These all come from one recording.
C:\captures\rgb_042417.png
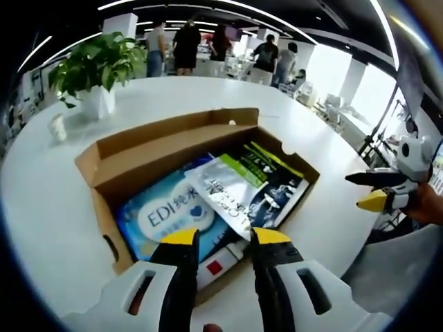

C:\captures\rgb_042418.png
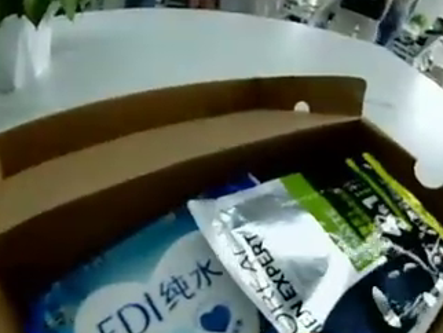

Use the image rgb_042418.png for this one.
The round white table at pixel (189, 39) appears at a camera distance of 608 mm.
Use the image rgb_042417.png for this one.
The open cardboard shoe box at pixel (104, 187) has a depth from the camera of 125 mm.
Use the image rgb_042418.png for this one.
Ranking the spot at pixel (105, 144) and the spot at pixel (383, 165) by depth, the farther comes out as the spot at pixel (105, 144).
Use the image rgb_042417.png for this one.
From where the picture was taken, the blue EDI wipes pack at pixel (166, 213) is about 165 mm away.
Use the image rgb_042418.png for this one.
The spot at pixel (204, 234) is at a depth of 145 mm.
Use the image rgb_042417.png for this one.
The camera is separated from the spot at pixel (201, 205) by 177 mm.
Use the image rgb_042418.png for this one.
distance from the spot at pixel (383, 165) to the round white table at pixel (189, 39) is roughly 531 mm
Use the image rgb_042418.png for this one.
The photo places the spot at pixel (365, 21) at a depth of 2298 mm.
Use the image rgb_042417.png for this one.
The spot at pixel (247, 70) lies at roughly 2432 mm from the camera.
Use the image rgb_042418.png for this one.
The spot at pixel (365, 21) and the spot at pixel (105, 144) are 2836 mm apart.
